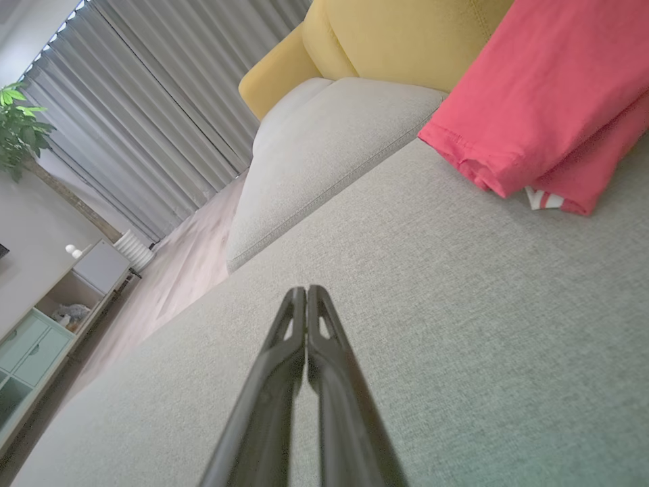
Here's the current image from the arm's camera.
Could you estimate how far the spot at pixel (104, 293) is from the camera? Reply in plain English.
From the lens, the spot at pixel (104, 293) is about 2.46 metres away.
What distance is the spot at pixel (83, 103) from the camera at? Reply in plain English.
In this image, the depth of the spot at pixel (83, 103) is roughly 3.20 metres.
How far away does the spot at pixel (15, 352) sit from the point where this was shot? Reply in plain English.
In camera coordinates, the spot at pixel (15, 352) has a depth of 1.70 metres.
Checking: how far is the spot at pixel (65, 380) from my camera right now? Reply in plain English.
The z-distance from the camera to the spot at pixel (65, 380) is 2.06 metres.
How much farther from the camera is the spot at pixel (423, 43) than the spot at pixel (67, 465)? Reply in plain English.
Compared with the spot at pixel (67, 465), the spot at pixel (423, 43) is farther from the lens by 0.33 metres.
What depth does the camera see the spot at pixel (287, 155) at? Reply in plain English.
Looking through the camera, the spot at pixel (287, 155) is about 0.86 metres away.
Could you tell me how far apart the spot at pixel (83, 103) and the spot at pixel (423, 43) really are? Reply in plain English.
Taking depth into account, the spot at pixel (83, 103) and the spot at pixel (423, 43) are 3.74 metres apart.
